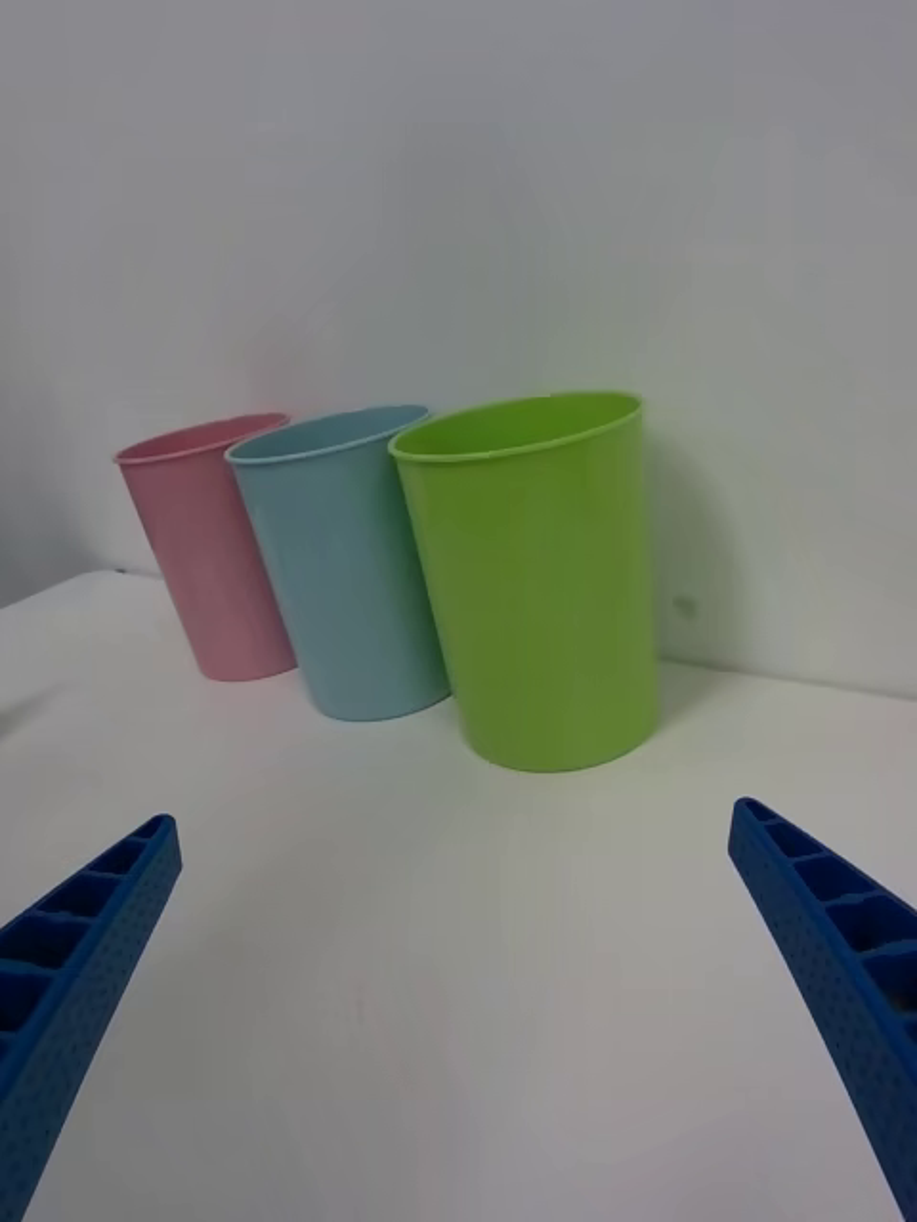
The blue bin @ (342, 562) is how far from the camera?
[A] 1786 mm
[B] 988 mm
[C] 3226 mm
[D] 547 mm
[D] 547 mm
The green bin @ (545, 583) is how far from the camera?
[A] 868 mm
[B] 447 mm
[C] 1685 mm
[B] 447 mm
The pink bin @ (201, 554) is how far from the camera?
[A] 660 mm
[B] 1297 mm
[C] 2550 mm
[A] 660 mm
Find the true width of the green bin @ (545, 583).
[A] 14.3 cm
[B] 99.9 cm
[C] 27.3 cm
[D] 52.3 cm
[A] 14.3 cm
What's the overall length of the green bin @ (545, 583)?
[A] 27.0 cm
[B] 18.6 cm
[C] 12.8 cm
[A] 27.0 cm
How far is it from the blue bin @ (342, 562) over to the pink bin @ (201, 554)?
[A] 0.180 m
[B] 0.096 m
[A] 0.180 m
